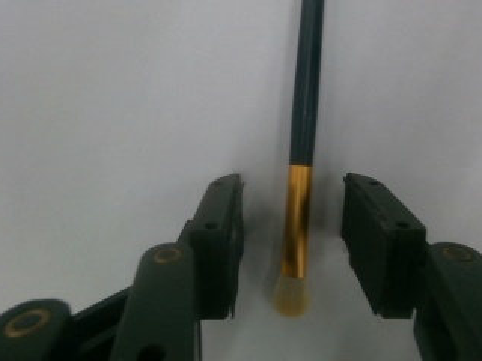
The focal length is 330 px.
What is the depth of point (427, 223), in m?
0.111
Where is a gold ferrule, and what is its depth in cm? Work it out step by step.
Location: (295, 217)
Opposite edges: (293, 277), (299, 166)
Apparent span = sqrt((299 - 293)**2 + (277 - 166)**2) = 111 px
Actual span ~ 3.6 cm
Distance from the camera = focal length * actual span / apparent span = 330 * 3.6 / 111 = 10.7 cm
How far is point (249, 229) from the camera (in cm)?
11.1
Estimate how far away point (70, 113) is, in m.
0.109
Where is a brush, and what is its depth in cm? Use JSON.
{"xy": [289, 292], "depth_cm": 10.9}
